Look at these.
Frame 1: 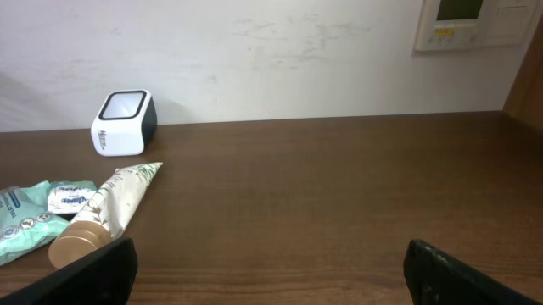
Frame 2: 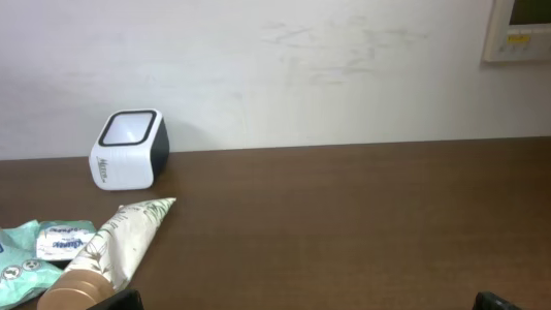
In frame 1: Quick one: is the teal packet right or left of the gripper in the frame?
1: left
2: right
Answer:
1: left
